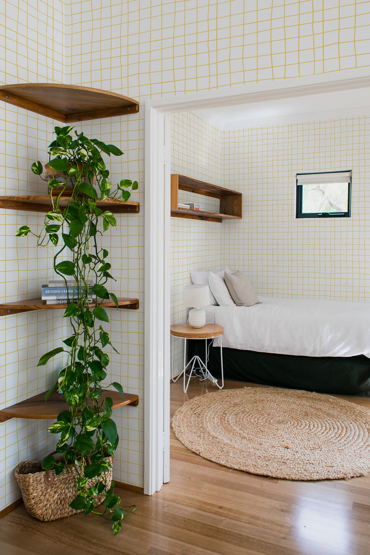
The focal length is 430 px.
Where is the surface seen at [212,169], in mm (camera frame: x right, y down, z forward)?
(332, -1303, 5238)

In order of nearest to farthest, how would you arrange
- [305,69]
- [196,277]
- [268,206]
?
1. [305,69]
2. [196,277]
3. [268,206]

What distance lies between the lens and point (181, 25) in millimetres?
2129

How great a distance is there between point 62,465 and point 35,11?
227cm

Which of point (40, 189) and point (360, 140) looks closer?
point (40, 189)

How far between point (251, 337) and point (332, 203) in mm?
2166

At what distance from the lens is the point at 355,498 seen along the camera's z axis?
2287 millimetres

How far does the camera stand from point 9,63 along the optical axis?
2092mm

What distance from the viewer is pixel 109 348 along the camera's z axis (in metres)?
2.40

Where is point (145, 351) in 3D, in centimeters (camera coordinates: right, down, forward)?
(-21, 39, 228)

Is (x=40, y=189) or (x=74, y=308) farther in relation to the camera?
(x=40, y=189)

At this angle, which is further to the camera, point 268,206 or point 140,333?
point 268,206

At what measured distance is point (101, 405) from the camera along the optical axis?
2.08m

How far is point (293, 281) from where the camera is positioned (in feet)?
17.6

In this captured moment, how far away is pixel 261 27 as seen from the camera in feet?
6.45

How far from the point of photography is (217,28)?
2.06m

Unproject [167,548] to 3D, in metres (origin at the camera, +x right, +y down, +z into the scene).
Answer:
(-0.08, 1.17, 1.88)

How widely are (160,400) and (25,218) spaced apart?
1.19 meters

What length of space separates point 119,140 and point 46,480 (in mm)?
1732

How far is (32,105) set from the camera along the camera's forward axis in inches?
86.9

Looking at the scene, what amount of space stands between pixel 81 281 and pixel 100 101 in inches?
36.3

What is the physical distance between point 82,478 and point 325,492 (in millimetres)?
1299

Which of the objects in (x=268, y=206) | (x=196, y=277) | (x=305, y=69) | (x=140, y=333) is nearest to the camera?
(x=305, y=69)
